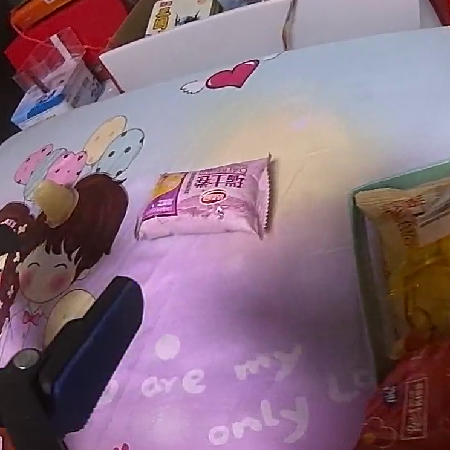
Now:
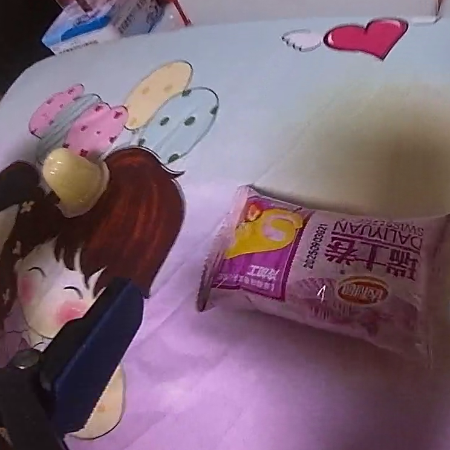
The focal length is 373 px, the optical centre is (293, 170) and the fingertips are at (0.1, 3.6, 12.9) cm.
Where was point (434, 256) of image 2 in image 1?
[259, 177]
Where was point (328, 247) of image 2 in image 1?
[196, 181]
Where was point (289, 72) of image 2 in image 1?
[185, 108]
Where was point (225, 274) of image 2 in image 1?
[147, 211]
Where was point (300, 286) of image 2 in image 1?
[183, 203]
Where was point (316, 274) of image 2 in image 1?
[190, 195]
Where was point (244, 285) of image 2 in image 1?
[156, 213]
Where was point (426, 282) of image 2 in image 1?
[251, 188]
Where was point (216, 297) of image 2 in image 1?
[143, 226]
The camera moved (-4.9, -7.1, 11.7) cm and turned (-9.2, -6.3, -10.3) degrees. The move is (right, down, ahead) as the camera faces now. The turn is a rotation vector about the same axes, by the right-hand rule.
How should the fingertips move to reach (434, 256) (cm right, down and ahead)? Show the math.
In image 1: (259, 177)
Lens distortion: large, but it has little effect on this depth
Without the rotation = (259, 177) rotated by (9.2, 6.3, 10.3) degrees = (305, 115)
Shift in y = 115 - 256 = -141 px
Pixels from centre = 115 - 170 = -55 px
Depth = (focal length · move down - pixels from centre · move ahead) / shift = (373 · (-7.1) - (-55) · 11.7) / (-141) = (-2648.3 - (-643.5)) / (-141) = -2004.8 / (-141) = 14.2 cm
Right of the camera ≈ 5.8 cm
Down from the camera ≈ 3.5 cm
Offset = (right, down, depth) - fingertips = (5.8, 3.5, 14.2) - (0.1, 3.6, 12.9) = (5.7, -0.1, 1.3) cm
Between the fingers? no
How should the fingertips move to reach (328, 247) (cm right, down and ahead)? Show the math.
In image 1: (196, 181)
Lens distortion: small
Without the rotation = (196, 181) rotated by (9.2, 6.3, 10.3) degrees = (243, 108)
Shift in y = 108 - 247 = -139 px
Pixels from centre = 108 - 170 = -62 px
Depth = (focal length · move down - pixels from centre · move ahead) / shift = (373 · (-7.1) - (-62) · 11.7) / (-139) = (-2648.3 - (-725.4)) / (-139) = -1922.9 / (-139) = 13.8 cm
Right of the camera = (x - centre x) · depth / focal length = (328 - 293) · 13.8 / 373 = 1.3 cm
Down from the camera = (y - centre y) · depth / focal length = (247 - 170) · 13.8 / 373 = 2.8 cm
Offset = (right, down, depth) - fingertips = (1.3, 2.8, 13.8) - (0.1, 3.6, 12.9) = (1.2, -0.8, 0.9) cm
Between the fingers? maybe
